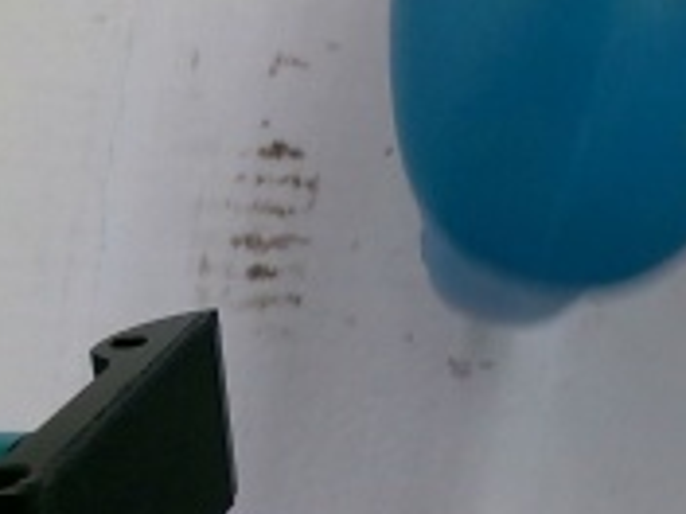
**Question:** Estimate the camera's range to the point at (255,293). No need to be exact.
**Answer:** Around 32 cm.

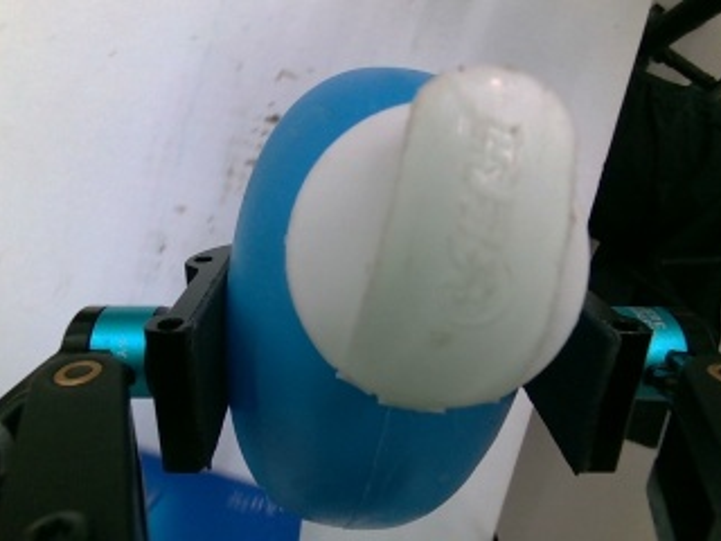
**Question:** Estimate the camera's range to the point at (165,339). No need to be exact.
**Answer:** Around 7 cm.

